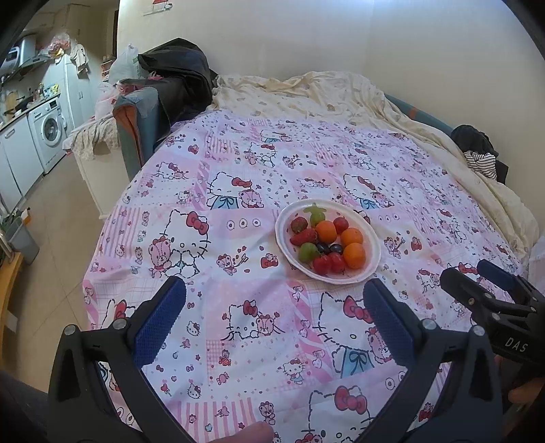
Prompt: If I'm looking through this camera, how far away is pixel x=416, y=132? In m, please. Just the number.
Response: 0.88

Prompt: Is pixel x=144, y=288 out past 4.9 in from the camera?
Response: yep

